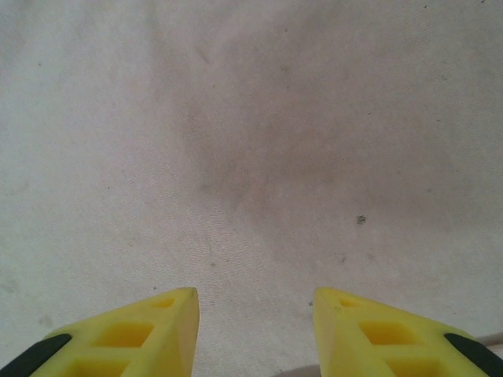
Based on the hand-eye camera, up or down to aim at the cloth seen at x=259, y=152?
up
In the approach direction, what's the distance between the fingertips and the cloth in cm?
5.5 centimetres
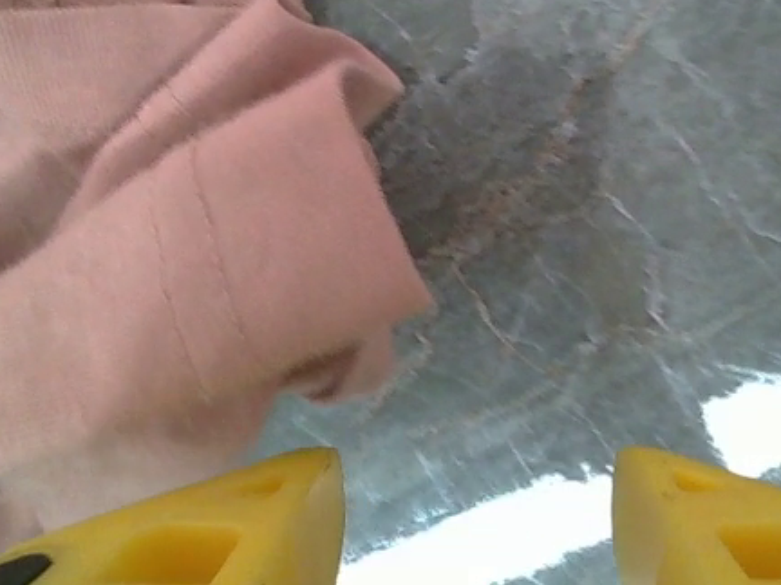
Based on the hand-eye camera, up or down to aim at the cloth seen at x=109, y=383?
up
